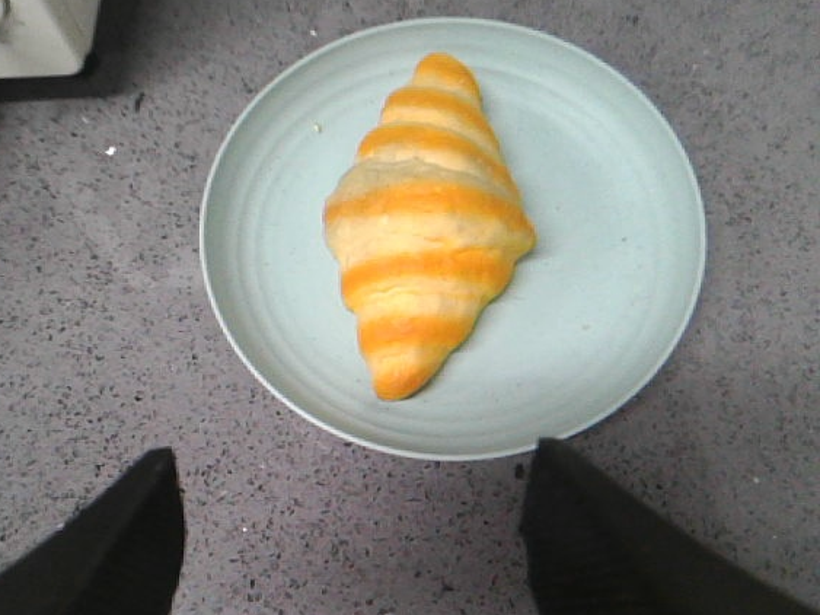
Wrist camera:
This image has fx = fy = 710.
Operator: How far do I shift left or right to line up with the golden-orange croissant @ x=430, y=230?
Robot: Right: 2.8 centimetres
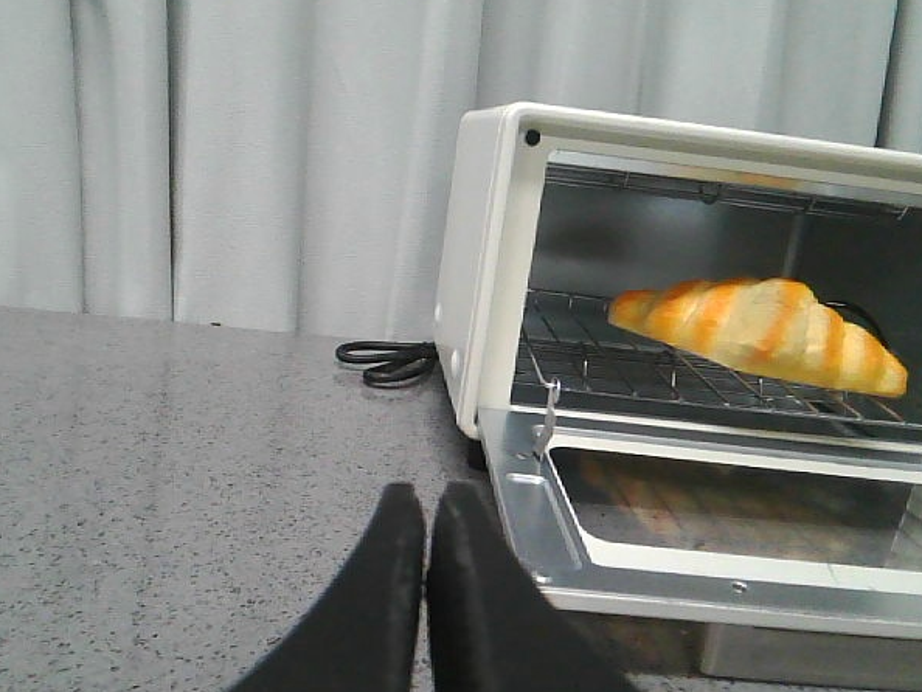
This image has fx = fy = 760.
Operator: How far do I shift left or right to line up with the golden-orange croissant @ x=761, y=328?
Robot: Right: 17.7 centimetres
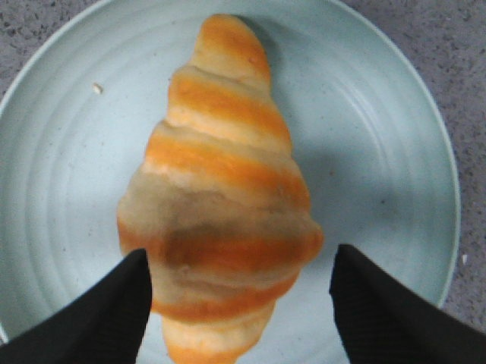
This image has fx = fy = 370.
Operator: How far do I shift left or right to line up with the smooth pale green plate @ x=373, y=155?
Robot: Right: 6.5 centimetres
